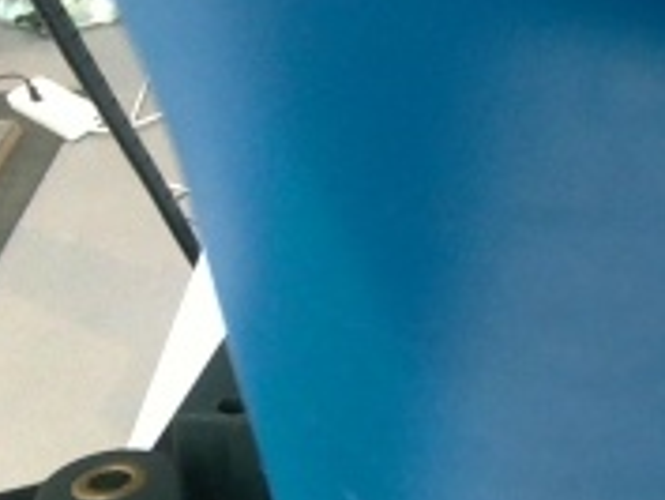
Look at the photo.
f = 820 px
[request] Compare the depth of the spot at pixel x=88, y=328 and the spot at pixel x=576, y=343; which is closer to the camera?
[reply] spot at pixel x=576, y=343
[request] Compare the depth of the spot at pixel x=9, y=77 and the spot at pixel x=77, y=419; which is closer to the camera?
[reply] spot at pixel x=77, y=419
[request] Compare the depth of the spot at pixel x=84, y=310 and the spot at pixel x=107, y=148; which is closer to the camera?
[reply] spot at pixel x=84, y=310
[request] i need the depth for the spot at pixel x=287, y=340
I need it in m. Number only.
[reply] 0.05
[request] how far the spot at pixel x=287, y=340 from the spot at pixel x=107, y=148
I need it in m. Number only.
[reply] 1.75
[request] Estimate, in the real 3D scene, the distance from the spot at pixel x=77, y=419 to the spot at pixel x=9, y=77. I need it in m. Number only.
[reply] 1.04
